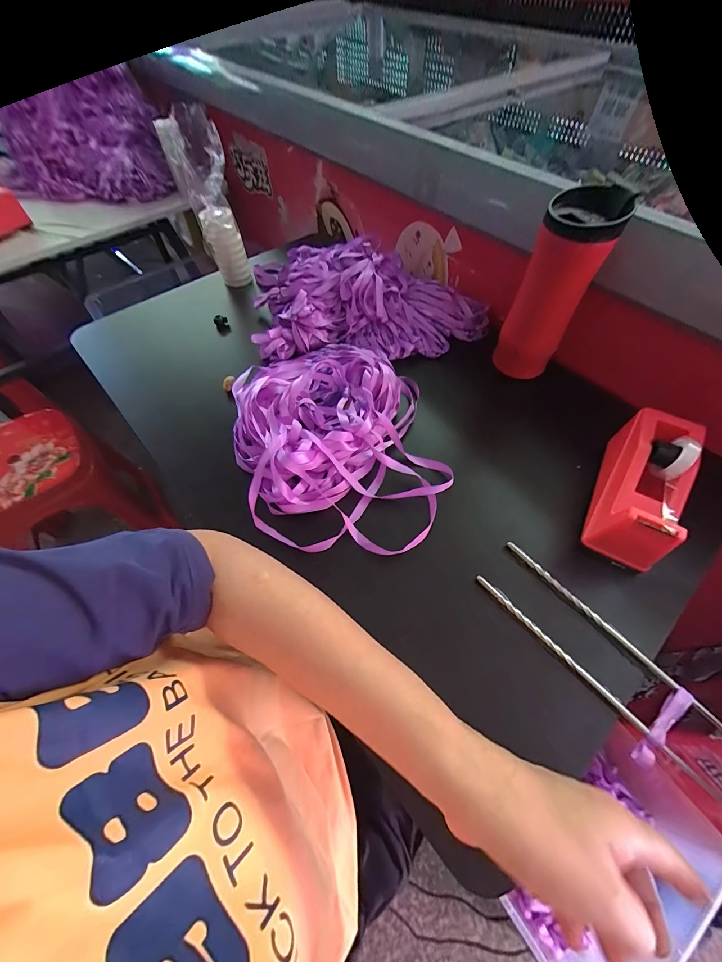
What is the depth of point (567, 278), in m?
0.377
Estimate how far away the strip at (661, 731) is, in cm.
27.1
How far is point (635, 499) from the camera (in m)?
0.309
